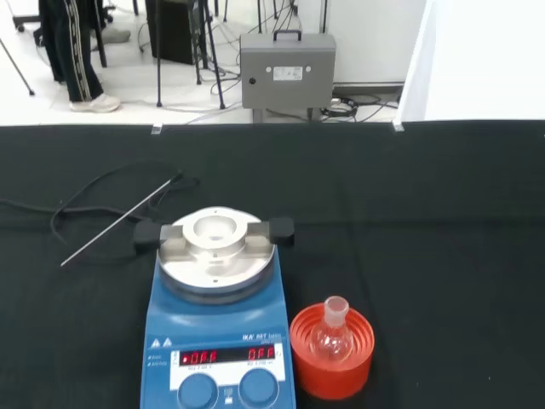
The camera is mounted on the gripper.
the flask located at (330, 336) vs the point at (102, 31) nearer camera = the flask located at (330, 336)
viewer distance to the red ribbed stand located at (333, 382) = 556 mm
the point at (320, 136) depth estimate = 1041 mm
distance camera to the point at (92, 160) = 946 mm
